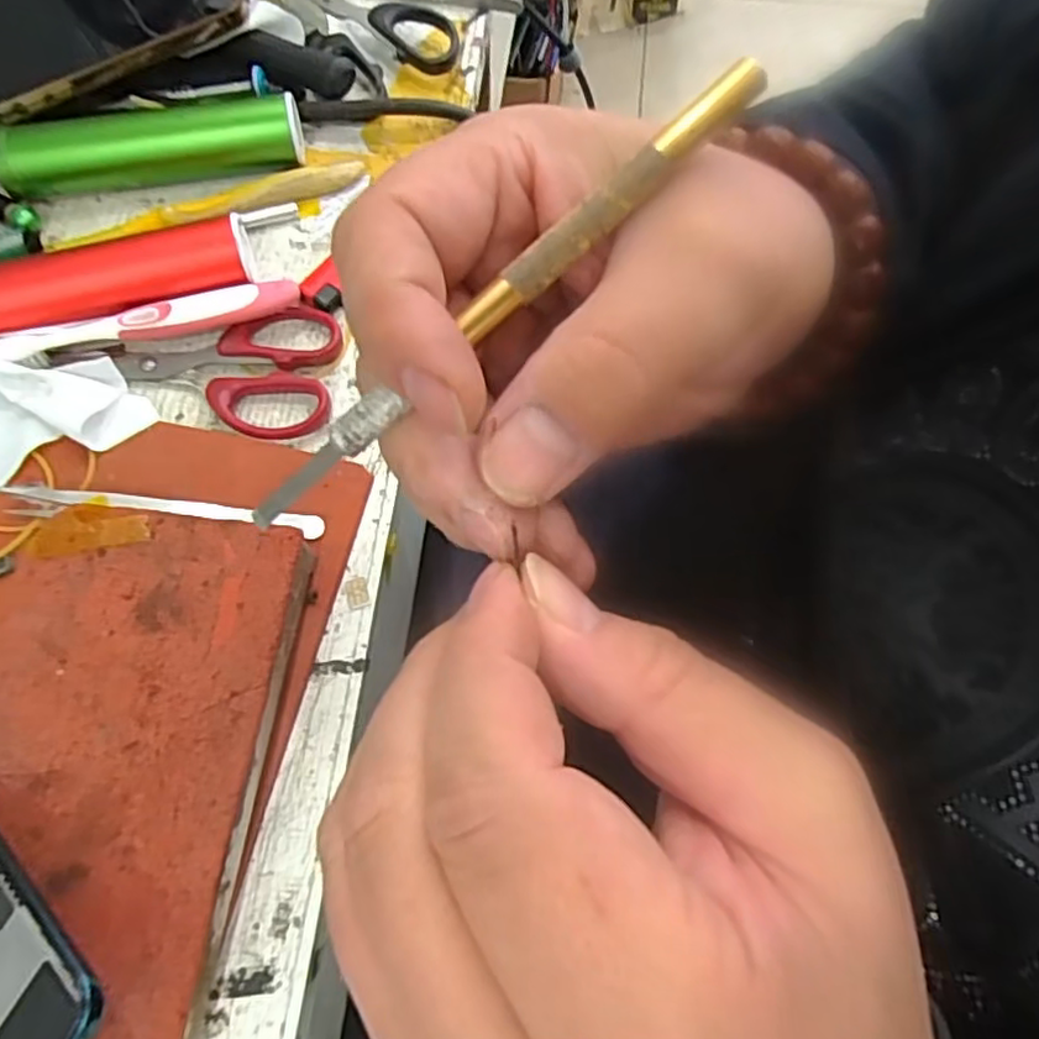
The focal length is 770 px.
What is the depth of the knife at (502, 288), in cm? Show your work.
Opposite edges: (252, 521), (764, 68)
Actual size across the view ≈ 13.6 cm
Apparent size = √((764 - 252)² + (521 - 68)²) = 684 px
Distance = focal length · actual size / apparent size = 770 · 13.6 / 684 = 15.3 cm
